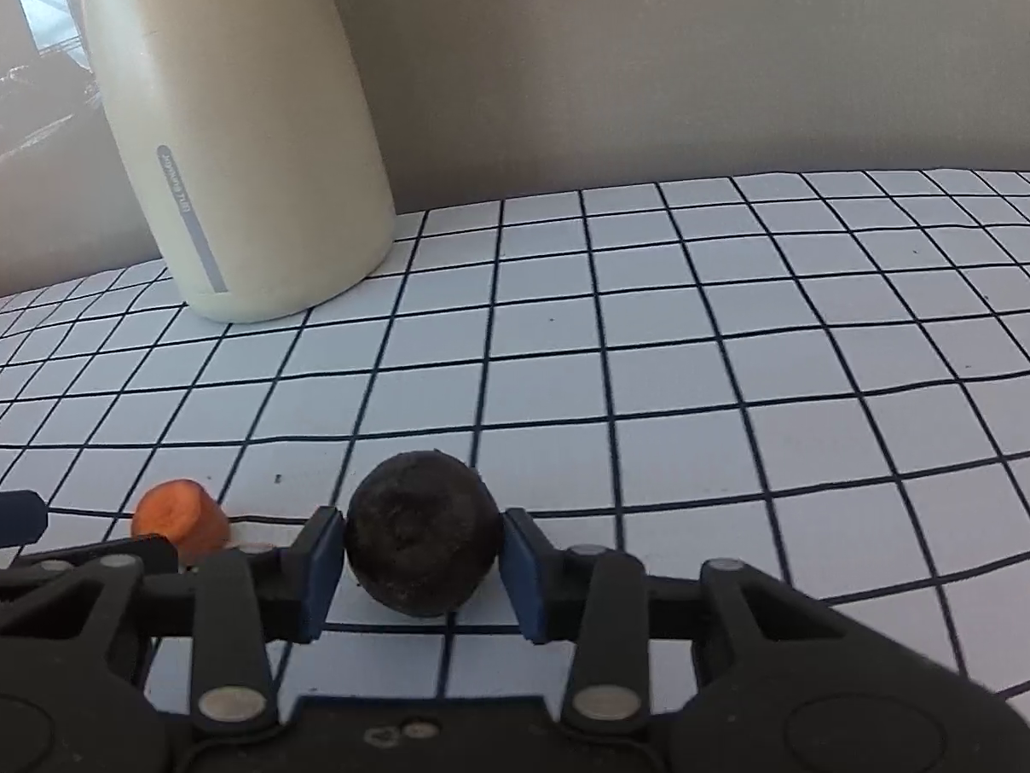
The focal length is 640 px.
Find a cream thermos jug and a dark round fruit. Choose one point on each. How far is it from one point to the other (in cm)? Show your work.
Cream thermos jug: at (216, 44), depth ≈ 23.9 cm
Dark round fruit: at (425, 525), depth ≈ 13.3 cm
Offset across the image ≈ 19.6 cm
Depth offset = 23.9 − 13.3 = 10.6 cm
Total distance = √(offset across the image² + depth offset²) = √(19.6² + 10.6²) = 22.3 cm
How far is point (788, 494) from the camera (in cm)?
16.7
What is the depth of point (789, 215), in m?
0.290
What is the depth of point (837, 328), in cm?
21.5
